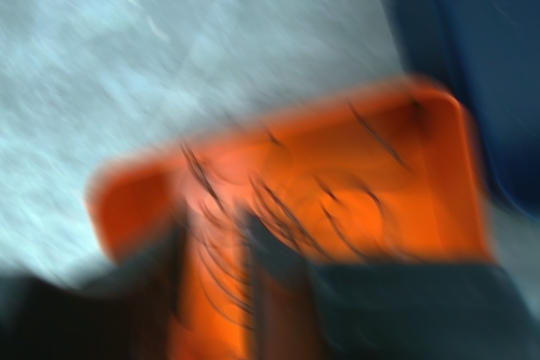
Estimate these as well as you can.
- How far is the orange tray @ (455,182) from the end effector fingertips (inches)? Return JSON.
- {"result_in": 4.6}
